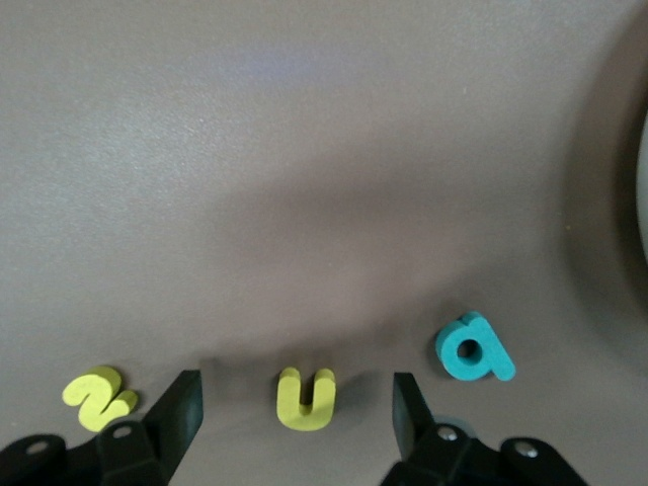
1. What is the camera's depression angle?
About 81°
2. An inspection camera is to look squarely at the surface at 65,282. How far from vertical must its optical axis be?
About 0°
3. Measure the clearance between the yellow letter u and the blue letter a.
About 42 mm
